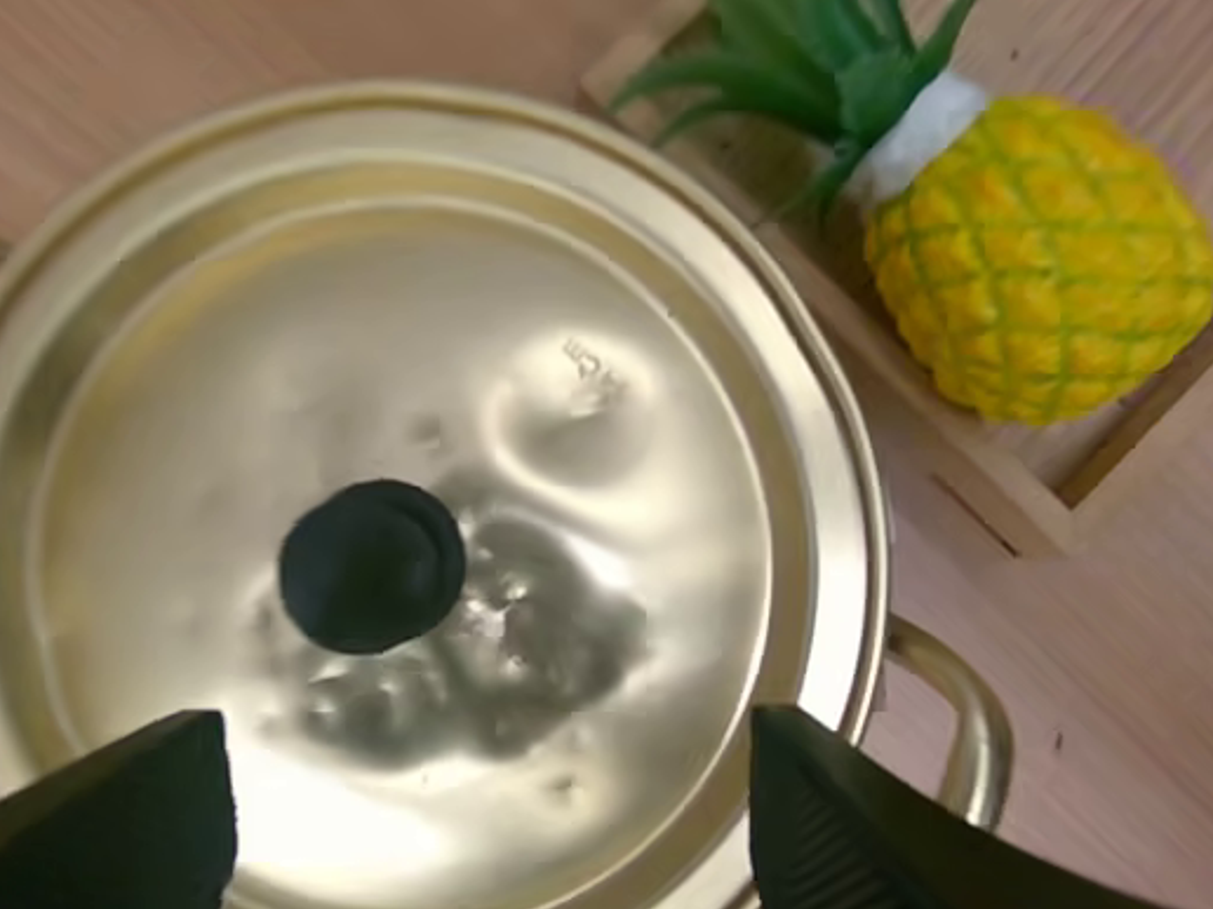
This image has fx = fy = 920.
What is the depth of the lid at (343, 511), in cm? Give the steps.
Real span ≈ 16.7 cm
Edge pixels: (47, 225), (753, 908)
Span in pixels = √((753 − 47)² + (908 − 225)²) = 982 px
Depth = focal length × real span / span in pixels = 920 × 16.7 / 982 = 15.6 cm
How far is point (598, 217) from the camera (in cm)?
16.1
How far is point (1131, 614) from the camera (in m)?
0.237
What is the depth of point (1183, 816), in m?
0.236
